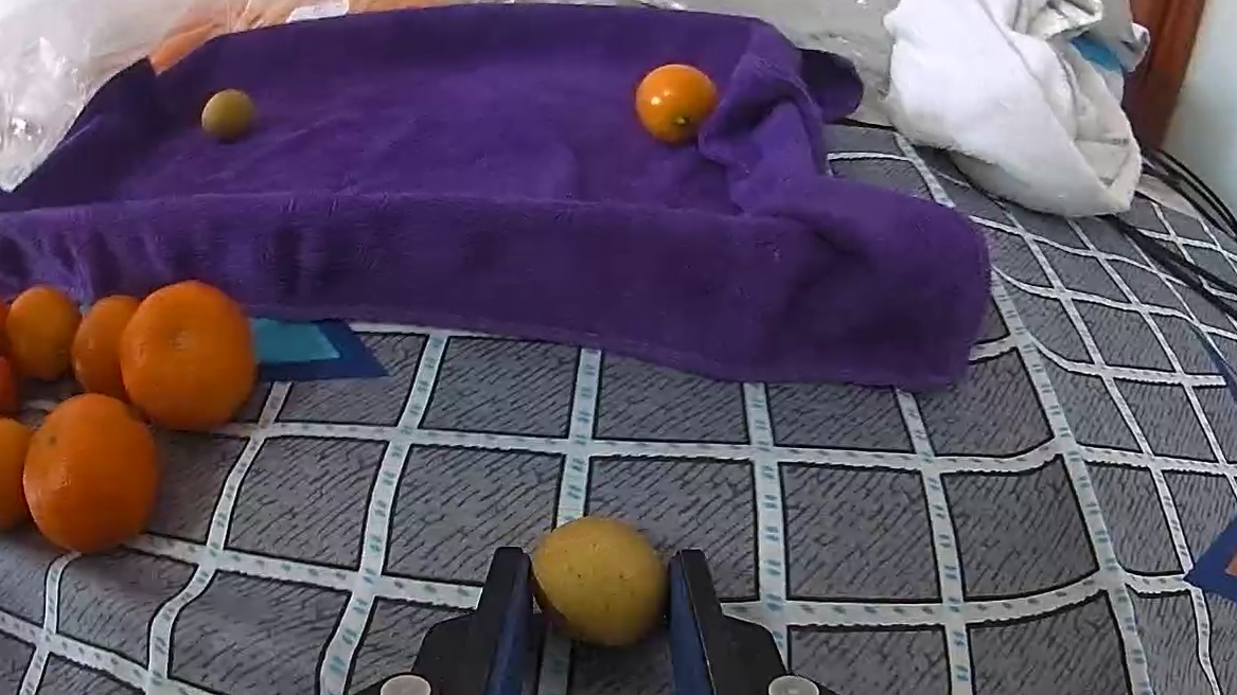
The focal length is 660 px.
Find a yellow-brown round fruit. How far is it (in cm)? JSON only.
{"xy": [600, 582], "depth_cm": 10.8}
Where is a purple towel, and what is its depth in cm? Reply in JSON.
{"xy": [447, 166], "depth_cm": 23.4}
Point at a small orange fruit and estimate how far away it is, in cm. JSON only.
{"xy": [88, 477], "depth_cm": 11.8}
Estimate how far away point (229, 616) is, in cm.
12.0
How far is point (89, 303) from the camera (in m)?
0.193
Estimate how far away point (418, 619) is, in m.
0.123
